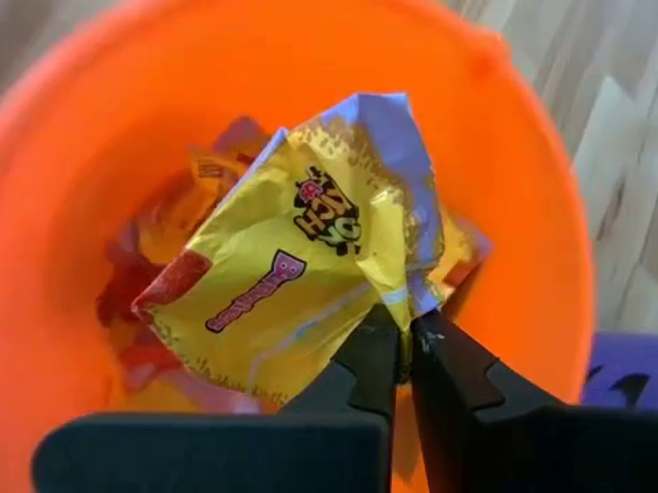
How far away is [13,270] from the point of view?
0.278 feet

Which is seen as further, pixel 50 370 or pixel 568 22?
pixel 568 22

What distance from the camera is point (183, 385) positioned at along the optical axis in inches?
5.19

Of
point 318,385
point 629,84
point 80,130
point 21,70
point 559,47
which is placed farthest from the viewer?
point 629,84

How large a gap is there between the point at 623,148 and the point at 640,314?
0.121m

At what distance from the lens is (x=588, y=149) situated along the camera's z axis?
0.283m

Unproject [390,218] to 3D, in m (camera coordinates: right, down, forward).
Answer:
(0.013, -0.006, 0.094)

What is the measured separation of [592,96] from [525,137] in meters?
0.216

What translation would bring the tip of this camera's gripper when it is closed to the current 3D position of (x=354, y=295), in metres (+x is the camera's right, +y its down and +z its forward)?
(-0.012, -0.009, -0.003)

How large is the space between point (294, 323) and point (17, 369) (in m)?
0.054

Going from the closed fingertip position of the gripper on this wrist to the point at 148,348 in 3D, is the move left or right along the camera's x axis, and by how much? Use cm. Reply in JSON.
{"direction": "left", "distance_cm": 6.9}

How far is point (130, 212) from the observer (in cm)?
13.3

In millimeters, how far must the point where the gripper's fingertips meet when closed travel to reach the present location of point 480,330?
58

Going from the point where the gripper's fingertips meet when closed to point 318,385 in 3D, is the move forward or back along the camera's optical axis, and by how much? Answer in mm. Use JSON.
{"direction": "back", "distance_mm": 43}

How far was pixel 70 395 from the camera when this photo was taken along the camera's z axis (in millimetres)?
102

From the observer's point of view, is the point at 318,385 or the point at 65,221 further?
the point at 65,221

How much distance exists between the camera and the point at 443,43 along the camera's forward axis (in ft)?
0.358

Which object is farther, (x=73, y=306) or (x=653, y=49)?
(x=653, y=49)

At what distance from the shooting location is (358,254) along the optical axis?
0.100 metres

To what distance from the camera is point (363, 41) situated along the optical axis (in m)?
0.111

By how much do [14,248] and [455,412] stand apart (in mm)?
82

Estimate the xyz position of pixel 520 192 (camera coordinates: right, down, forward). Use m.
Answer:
(0.058, -0.016, 0.131)

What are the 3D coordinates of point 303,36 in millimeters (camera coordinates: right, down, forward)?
(-6, -50, 107)

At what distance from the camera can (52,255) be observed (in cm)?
9.8

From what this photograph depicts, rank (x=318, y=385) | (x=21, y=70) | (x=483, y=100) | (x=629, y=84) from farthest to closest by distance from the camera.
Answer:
(x=629, y=84), (x=21, y=70), (x=483, y=100), (x=318, y=385)

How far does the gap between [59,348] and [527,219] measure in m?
0.129
